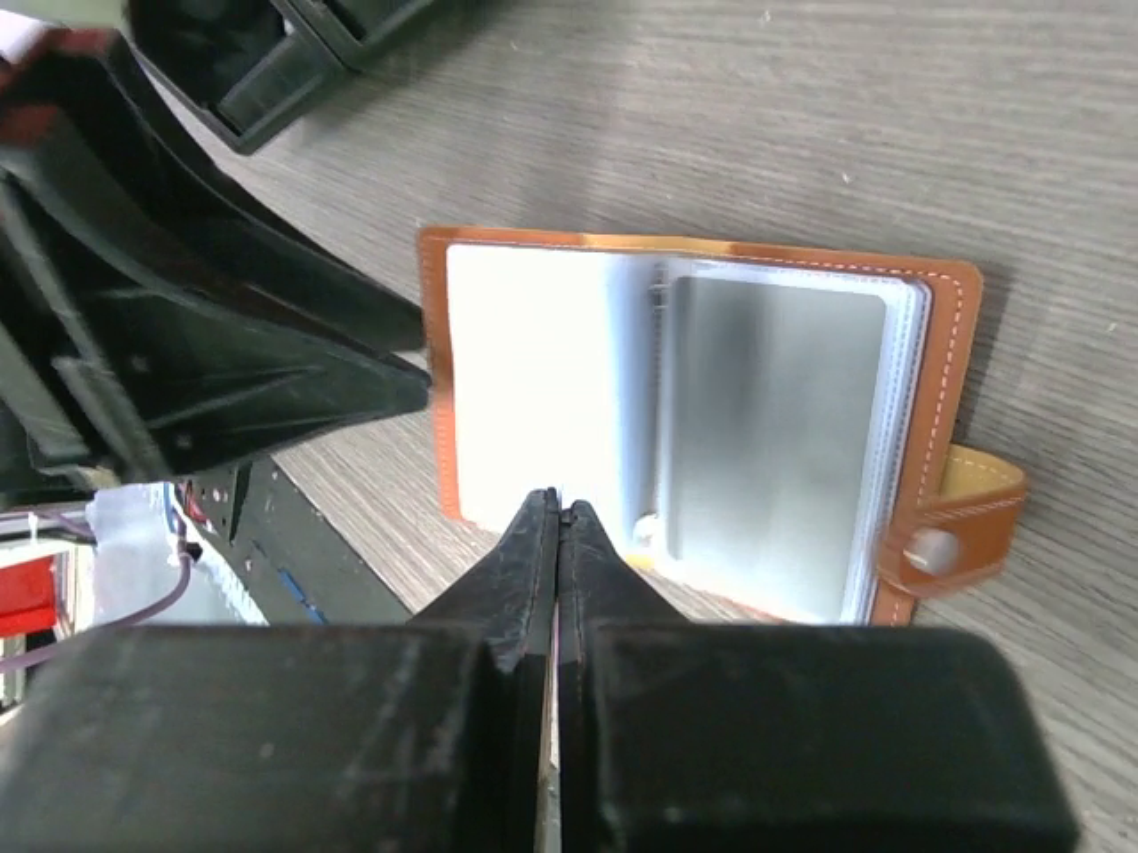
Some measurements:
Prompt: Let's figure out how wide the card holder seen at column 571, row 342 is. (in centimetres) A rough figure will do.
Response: The card holder seen at column 571, row 342: about 10 centimetres.

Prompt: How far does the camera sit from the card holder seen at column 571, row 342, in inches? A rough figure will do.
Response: The card holder seen at column 571, row 342 sits about 8 inches away.

